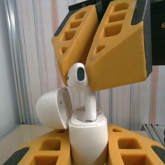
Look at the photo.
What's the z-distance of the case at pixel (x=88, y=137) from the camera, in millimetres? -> 63mm
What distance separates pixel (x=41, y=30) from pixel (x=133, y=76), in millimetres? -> 792mm
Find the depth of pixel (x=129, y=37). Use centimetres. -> 6.5cm
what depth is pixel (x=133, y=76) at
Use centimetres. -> 7.6cm
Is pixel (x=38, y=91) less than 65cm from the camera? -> no
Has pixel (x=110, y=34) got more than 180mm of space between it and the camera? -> no
